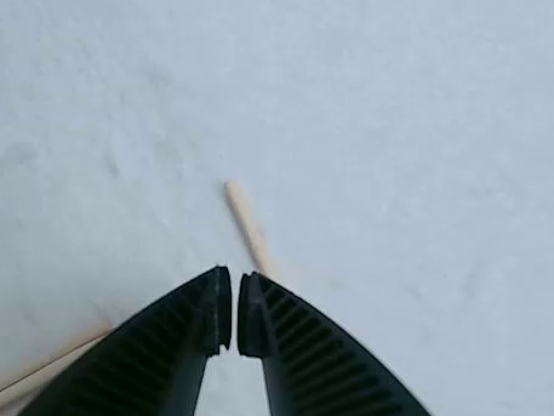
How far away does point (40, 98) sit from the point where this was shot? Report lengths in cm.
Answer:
22.5 cm
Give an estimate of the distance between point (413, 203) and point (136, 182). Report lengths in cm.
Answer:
10.7 cm
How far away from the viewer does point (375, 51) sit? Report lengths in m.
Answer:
0.212 m
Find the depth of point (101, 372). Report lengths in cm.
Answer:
9.7 cm
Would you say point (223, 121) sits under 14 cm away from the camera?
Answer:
no
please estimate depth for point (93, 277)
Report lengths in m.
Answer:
0.214 m
